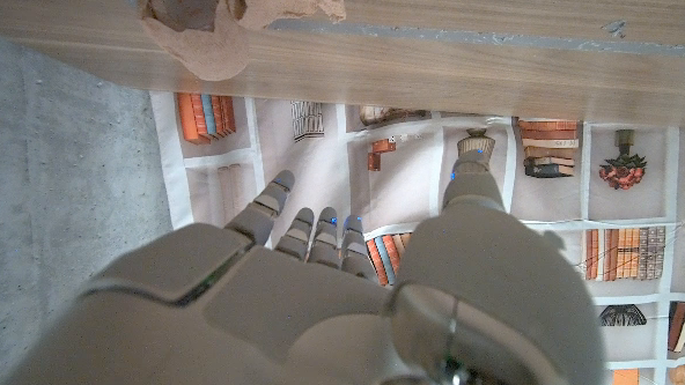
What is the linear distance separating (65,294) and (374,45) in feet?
1.823

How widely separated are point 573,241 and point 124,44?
81.9 cm

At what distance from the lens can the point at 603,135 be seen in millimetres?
521

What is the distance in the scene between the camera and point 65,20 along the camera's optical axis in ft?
0.917

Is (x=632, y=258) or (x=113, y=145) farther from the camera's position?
(x=632, y=258)

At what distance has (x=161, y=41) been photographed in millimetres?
182

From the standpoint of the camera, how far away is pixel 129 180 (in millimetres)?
518

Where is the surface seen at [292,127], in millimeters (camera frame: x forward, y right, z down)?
(527, -100, -119)

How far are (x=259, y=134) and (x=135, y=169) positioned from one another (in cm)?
25.8

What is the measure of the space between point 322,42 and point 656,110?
0.567m

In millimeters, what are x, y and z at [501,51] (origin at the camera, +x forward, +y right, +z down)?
(274, 170, -138)

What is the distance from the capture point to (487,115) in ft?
1.682

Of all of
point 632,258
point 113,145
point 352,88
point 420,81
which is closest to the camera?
point 420,81

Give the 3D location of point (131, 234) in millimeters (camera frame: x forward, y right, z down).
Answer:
(527, -421, 78)

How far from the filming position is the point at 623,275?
1.733ft

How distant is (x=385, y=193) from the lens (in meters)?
0.521

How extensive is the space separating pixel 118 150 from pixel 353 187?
0.441m

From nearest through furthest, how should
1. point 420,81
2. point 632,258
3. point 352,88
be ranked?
1. point 420,81
2. point 352,88
3. point 632,258

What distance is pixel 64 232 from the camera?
0.401 metres

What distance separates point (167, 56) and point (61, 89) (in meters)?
0.193

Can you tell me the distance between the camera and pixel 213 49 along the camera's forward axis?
0.186 meters

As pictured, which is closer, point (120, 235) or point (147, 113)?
point (120, 235)
